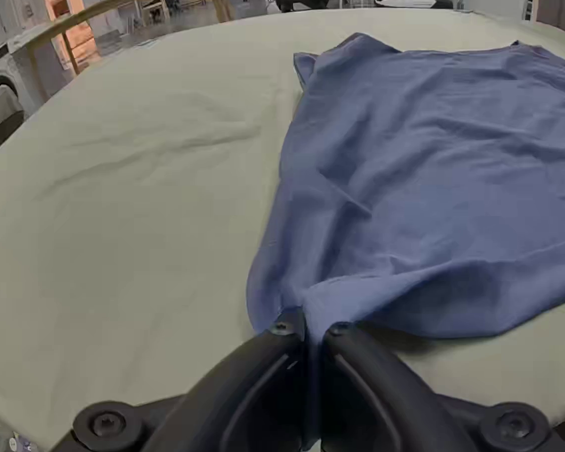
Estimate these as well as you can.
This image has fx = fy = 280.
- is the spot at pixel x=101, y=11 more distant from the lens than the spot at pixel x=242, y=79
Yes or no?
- Yes
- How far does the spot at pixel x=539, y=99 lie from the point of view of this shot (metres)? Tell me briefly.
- Around 0.247 m.
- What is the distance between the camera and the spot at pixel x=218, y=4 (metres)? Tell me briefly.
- 1.354 m, roughly.
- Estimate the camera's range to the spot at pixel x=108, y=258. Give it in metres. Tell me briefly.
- Estimated at 0.207 m.
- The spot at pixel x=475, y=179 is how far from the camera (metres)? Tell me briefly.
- Estimated at 0.189 m.
